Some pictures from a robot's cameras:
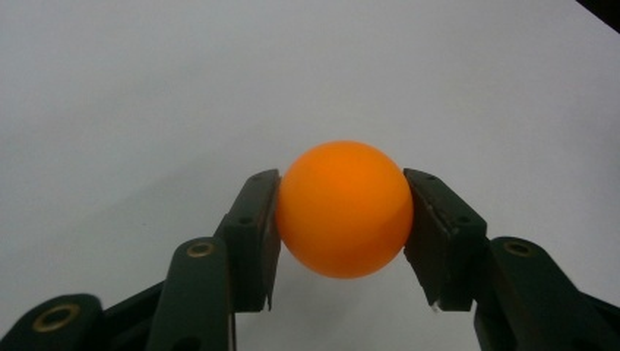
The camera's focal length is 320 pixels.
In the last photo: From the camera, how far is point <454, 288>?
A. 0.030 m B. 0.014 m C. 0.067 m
C
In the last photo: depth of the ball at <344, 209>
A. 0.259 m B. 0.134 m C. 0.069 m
C
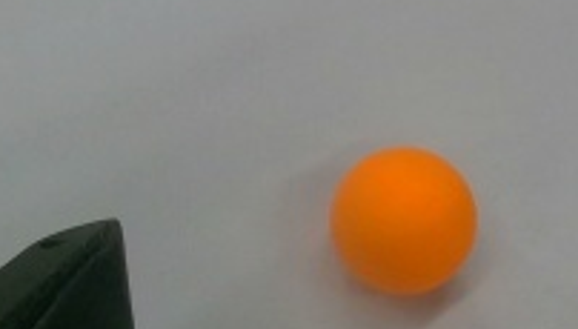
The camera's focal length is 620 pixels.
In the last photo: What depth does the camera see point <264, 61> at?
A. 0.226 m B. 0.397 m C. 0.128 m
A
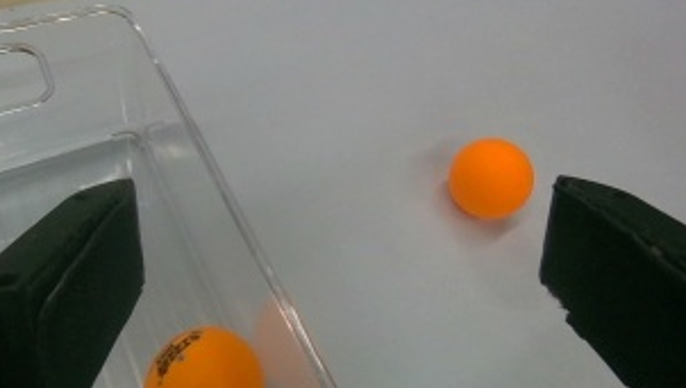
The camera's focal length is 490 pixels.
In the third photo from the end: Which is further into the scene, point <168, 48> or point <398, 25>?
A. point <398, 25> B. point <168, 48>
A
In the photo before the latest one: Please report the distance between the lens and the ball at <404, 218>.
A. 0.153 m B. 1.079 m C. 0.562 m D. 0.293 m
A
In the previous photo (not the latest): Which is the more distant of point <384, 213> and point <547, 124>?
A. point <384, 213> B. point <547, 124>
B
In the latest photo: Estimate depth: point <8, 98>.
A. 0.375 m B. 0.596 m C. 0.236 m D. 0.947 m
C
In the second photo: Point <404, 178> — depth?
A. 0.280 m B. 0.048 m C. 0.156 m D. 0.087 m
C
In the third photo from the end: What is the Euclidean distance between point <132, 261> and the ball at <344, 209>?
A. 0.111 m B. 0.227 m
A
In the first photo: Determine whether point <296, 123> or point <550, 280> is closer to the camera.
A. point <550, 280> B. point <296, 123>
A
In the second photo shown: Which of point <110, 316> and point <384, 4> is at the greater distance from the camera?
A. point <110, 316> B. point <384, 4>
B
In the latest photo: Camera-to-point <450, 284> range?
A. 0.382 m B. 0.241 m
B
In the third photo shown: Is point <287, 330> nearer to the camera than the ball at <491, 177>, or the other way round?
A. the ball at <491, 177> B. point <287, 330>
B
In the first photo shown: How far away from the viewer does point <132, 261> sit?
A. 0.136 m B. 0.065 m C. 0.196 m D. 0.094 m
A
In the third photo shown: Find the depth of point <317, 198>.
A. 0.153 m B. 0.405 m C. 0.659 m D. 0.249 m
D
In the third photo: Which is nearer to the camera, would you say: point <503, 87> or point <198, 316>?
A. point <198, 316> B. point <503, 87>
A
